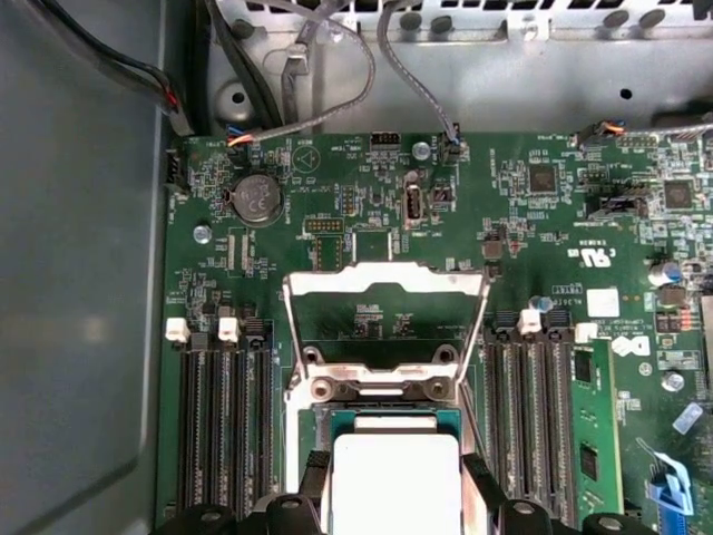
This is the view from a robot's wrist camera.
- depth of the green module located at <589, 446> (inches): 6.3
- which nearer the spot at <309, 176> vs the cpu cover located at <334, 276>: cpu cover located at <334, 276>
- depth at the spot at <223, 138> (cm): 19.3
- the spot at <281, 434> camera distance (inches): 7.0
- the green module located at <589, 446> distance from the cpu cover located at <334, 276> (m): 0.115
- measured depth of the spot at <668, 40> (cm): 21.0
